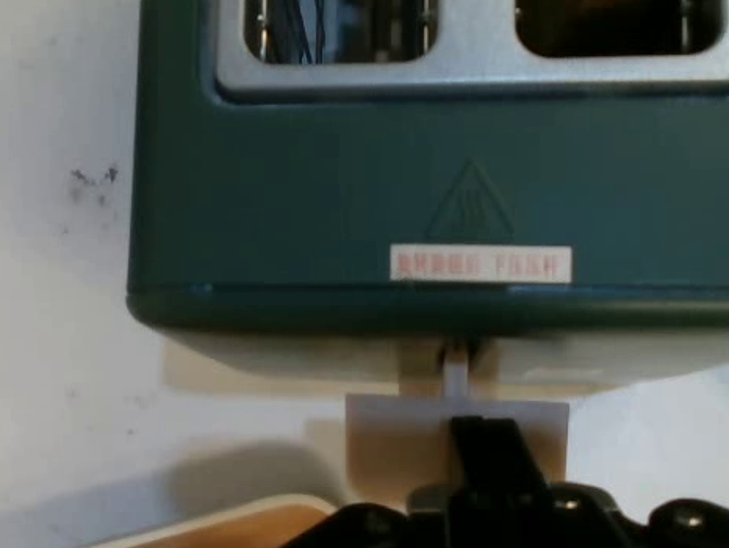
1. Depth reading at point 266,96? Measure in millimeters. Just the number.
171
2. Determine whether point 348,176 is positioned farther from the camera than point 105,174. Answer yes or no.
No.
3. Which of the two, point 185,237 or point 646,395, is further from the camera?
point 646,395
